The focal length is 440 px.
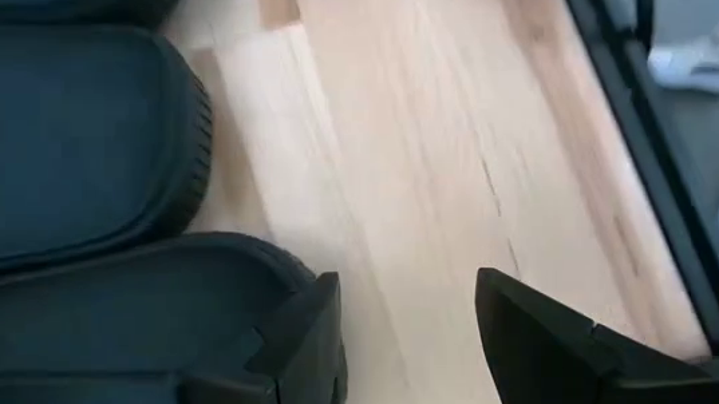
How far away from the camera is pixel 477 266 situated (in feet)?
0.50

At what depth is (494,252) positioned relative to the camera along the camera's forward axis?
154mm

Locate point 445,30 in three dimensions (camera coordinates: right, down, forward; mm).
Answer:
(34, -68, 173)

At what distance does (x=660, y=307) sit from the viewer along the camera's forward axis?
0.488 ft

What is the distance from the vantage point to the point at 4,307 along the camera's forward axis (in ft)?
0.43

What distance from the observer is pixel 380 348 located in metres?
0.15

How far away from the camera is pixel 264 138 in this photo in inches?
6.53

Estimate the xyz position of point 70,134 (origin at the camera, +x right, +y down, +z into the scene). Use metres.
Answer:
(-0.090, -0.021, 0.137)

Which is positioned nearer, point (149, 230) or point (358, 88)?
point (149, 230)

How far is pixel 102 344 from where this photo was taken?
0.415ft

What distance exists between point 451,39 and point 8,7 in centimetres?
15.6

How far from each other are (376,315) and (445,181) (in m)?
0.06

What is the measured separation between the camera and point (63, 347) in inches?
5.00

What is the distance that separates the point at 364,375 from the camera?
14.6 centimetres

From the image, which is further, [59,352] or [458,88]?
[458,88]

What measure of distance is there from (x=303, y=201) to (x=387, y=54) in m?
0.07

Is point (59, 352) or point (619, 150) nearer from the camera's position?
point (59, 352)

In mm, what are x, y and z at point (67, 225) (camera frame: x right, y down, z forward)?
(-88, 7, 132)

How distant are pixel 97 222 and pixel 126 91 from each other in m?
0.04

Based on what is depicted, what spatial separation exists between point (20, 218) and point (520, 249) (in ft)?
0.53

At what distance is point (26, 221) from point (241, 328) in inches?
2.92
